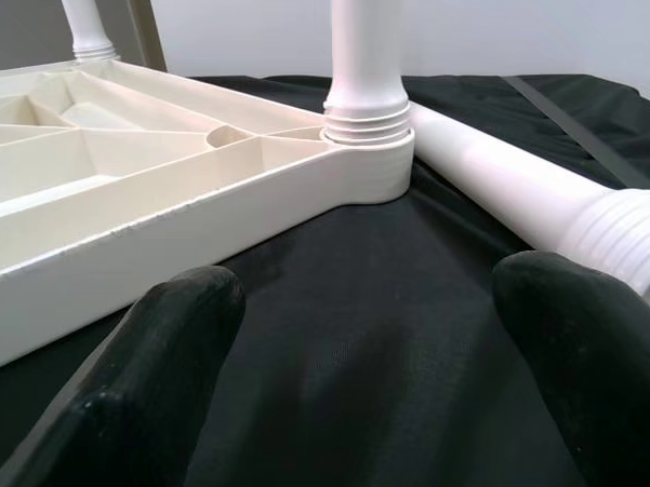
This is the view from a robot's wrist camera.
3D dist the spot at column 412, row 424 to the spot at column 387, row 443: 10 mm
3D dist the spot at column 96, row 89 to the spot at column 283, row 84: 184 mm
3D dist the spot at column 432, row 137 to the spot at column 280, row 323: 145 mm
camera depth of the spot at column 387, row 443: 124 mm
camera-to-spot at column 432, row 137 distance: 246 mm
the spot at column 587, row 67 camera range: 510 mm
